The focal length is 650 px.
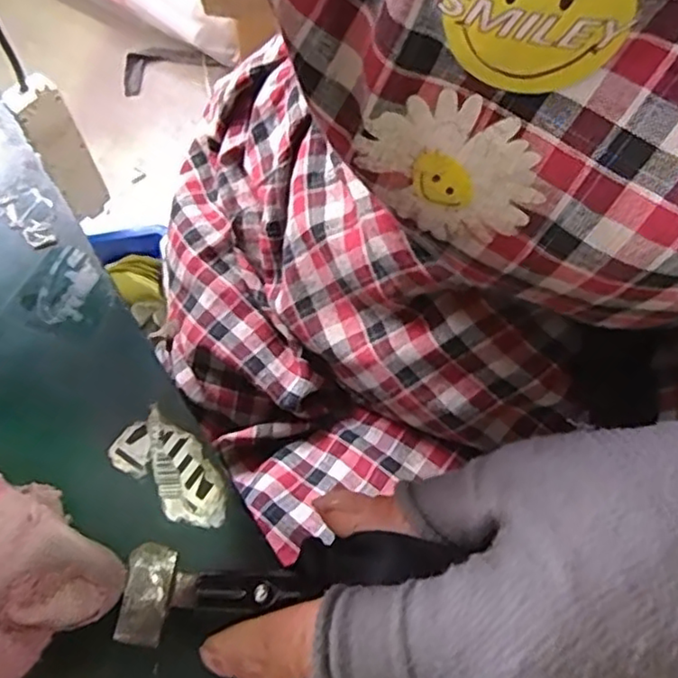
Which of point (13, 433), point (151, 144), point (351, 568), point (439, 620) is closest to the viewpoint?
point (439, 620)

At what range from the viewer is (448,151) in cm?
16.9

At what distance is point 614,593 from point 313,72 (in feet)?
0.465

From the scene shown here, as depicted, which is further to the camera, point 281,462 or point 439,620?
point 281,462

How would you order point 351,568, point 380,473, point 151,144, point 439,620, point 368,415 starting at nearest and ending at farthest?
point 439,620, point 351,568, point 380,473, point 368,415, point 151,144

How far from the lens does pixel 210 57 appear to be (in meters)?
1.273

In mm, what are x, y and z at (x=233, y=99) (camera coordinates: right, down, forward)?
(-61, -139, 377)

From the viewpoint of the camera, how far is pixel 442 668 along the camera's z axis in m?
0.134

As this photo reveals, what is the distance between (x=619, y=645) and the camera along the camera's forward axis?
128mm

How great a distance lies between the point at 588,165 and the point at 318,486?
21.7cm

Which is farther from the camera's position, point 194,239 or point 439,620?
point 194,239

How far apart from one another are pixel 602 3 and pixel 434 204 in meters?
0.068

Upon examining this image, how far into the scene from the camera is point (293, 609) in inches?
6.21

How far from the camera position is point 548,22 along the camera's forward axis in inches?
5.25

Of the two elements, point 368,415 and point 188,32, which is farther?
point 188,32

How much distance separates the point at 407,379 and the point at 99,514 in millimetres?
156

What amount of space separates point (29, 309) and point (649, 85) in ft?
0.660

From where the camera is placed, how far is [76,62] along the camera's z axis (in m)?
1.290

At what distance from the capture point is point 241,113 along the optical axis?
15.01 inches

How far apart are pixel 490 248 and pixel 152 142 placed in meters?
1.135

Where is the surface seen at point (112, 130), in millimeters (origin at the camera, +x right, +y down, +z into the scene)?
(-426, -392, 1215)

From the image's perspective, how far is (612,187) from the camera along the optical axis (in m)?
0.157

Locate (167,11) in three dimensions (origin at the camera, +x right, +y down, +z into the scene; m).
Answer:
(-0.320, -0.611, 1.206)
